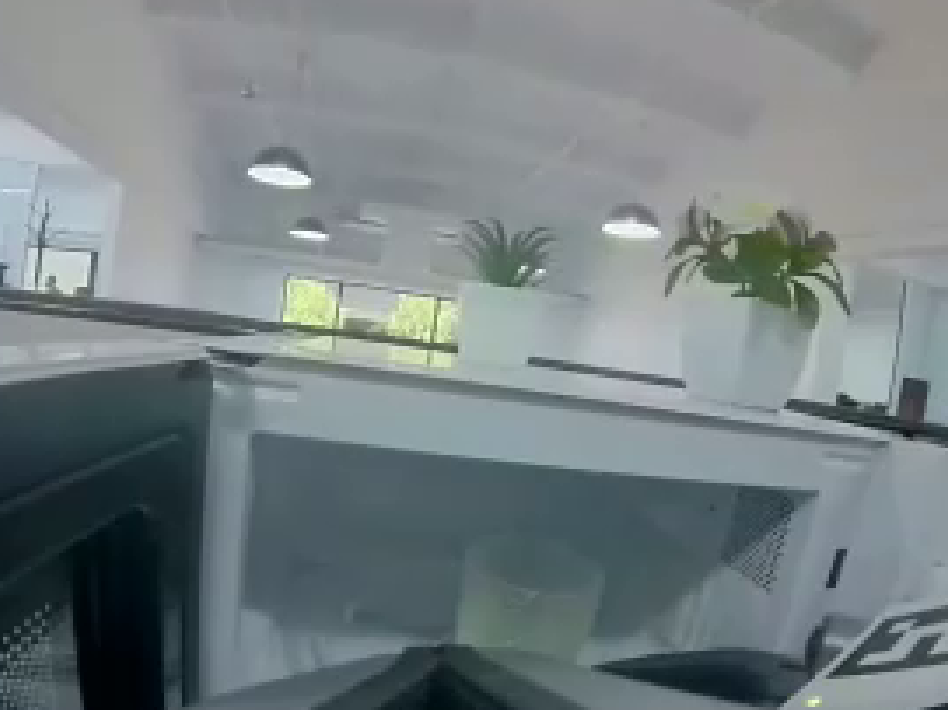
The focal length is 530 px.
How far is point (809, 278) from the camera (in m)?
0.287
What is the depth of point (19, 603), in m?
0.099
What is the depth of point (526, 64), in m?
3.682
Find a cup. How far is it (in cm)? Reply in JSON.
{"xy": [529, 599], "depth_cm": 24.5}
